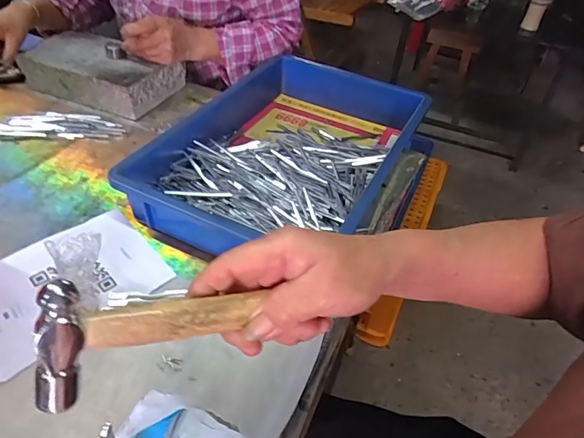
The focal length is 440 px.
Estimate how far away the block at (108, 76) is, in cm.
80.2
